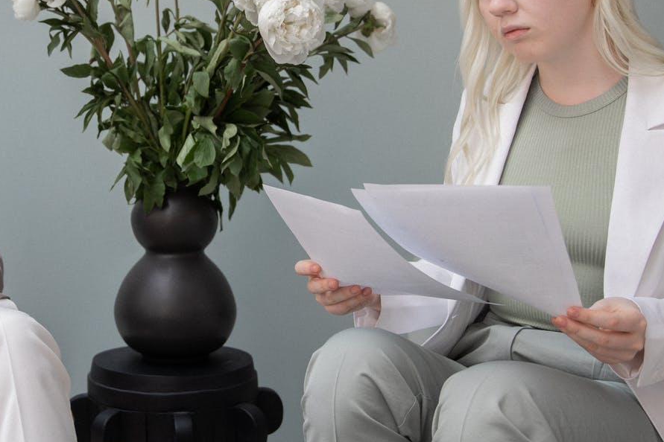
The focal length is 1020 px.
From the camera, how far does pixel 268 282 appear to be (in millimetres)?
2472

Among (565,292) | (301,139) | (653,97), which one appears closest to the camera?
(565,292)

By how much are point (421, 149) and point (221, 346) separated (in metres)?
0.80

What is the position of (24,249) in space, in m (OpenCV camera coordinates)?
(-0.74, 0.07, 2.41)

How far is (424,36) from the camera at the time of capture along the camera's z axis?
247 cm

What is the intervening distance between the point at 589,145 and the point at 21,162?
1354 mm

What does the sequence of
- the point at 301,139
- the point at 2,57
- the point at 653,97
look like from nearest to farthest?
the point at 653,97, the point at 301,139, the point at 2,57

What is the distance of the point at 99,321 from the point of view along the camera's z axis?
2448 mm

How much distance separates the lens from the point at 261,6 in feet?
5.43

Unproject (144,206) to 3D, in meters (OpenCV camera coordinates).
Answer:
(-0.34, -0.03, 1.82)

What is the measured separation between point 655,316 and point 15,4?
1138 millimetres

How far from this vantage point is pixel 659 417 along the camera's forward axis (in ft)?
4.77

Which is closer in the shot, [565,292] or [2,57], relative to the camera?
[565,292]

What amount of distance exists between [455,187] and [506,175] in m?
0.57

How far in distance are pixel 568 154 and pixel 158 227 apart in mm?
705

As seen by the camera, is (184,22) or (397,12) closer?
(184,22)

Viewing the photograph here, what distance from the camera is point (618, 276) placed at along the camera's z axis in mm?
1520

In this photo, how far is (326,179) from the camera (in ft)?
8.09

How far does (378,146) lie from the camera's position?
248 centimetres

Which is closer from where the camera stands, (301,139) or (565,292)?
(565,292)

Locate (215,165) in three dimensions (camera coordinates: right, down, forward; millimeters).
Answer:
(-203, -97, 1777)

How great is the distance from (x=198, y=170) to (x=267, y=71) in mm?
216

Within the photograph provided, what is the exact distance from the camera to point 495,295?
172cm
